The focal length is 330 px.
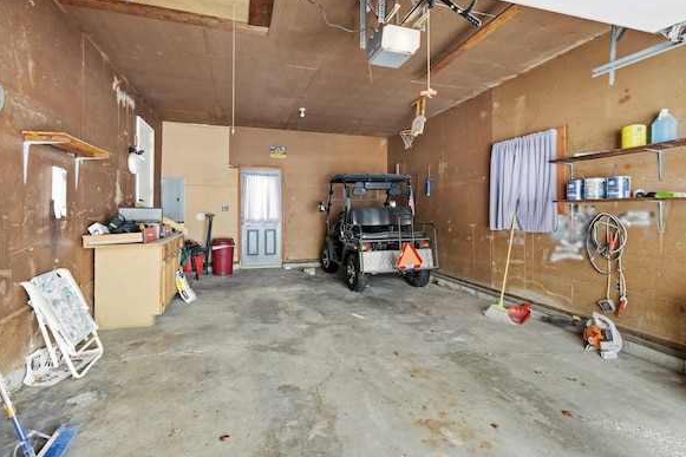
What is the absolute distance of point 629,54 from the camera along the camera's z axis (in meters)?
2.94

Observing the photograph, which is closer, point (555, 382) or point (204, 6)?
point (555, 382)

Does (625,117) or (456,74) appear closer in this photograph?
(625,117)

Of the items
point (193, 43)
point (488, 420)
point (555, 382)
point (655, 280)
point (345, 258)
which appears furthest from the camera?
point (345, 258)

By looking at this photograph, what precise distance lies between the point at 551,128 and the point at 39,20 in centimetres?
508

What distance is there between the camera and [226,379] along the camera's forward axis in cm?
254

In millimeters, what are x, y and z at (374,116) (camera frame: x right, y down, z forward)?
(626, -2165, 6393)

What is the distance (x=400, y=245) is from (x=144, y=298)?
341 centimetres

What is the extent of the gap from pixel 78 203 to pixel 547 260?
5.23 meters

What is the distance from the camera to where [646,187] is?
2.97 meters

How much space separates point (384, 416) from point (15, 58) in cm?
348

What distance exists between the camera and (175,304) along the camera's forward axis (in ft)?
15.0

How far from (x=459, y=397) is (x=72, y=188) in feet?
12.8

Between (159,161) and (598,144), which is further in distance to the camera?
(159,161)

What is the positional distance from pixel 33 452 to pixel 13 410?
24 cm

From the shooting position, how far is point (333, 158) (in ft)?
26.0

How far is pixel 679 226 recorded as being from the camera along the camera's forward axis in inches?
108

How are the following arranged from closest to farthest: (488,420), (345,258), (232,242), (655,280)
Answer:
(488,420)
(655,280)
(345,258)
(232,242)

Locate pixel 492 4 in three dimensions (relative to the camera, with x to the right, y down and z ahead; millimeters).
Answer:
(1329, -1981, 2884)

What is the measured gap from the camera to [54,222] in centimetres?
299

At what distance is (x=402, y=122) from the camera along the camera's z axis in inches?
266

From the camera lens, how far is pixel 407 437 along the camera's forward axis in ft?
6.11

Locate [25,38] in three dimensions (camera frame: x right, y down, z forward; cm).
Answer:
(-234, -140, 253)
